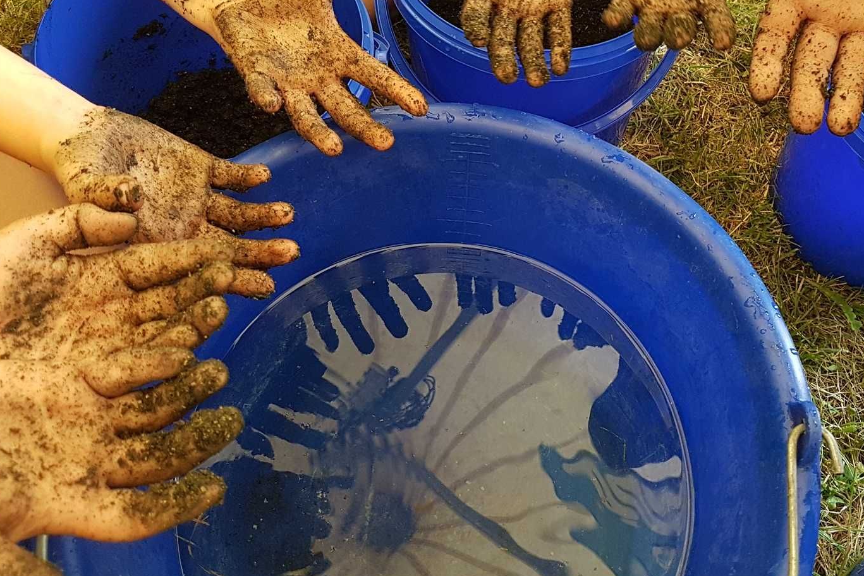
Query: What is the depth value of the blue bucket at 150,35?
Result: 77.2 cm
